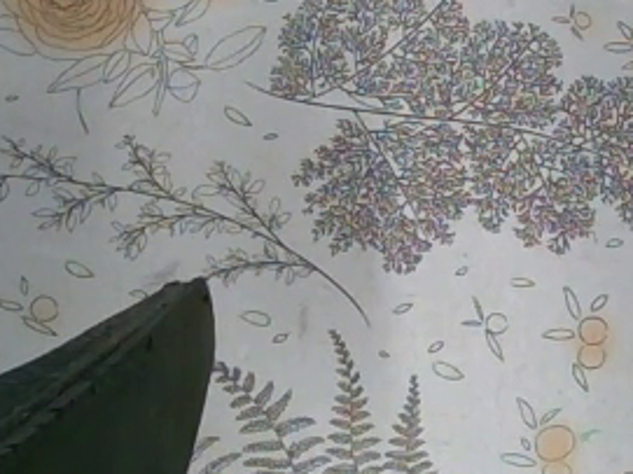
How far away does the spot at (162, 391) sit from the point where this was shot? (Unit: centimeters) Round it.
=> It's about 13 centimetres away.
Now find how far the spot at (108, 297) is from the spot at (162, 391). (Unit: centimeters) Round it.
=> About 17 centimetres apart.
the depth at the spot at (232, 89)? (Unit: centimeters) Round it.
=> Its depth is about 30 centimetres.
